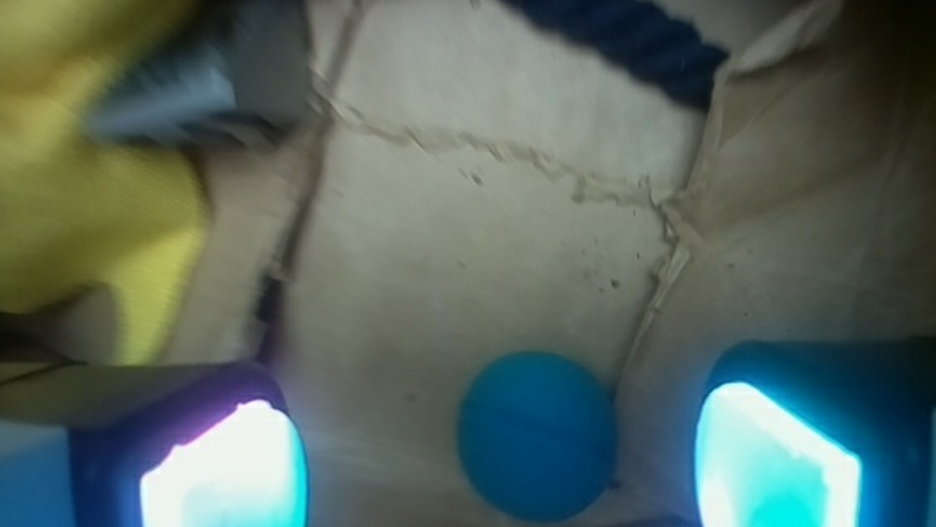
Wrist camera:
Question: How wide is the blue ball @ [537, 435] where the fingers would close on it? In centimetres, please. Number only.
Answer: 4

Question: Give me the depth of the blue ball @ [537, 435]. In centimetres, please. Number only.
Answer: 12

